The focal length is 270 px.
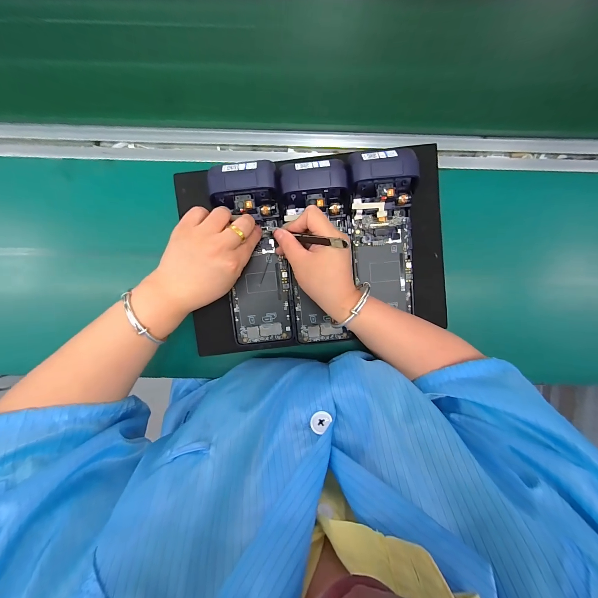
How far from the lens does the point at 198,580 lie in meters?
0.165

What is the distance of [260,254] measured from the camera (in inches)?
13.85

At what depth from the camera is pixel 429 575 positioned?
14.1 cm

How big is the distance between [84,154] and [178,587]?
45.9cm

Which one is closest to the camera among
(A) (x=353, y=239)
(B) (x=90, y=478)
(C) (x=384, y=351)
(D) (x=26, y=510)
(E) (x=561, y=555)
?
(E) (x=561, y=555)

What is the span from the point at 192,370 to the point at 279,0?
1301mm

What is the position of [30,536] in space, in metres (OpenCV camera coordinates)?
(-0.180, 0.159, 0.179)

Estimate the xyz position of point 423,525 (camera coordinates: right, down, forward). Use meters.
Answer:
(0.077, 0.140, 0.166)

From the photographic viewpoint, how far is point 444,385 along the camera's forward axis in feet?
0.875

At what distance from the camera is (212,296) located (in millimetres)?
290

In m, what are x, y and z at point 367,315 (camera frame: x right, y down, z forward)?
(0.075, 0.018, 0.295)

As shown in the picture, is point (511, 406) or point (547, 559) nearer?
point (547, 559)

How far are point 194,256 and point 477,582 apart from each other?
0.309m

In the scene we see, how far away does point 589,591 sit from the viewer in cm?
13.8

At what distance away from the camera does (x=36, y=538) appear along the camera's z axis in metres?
0.181

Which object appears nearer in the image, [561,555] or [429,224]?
[561,555]

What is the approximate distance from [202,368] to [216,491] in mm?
257

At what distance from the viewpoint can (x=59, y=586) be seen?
0.515ft

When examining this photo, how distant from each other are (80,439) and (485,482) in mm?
322

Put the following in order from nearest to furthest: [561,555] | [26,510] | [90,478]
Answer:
[561,555]
[26,510]
[90,478]

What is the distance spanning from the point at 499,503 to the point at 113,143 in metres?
0.548

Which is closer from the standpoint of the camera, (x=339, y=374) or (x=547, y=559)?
(x=547, y=559)

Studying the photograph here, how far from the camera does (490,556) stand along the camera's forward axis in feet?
0.526
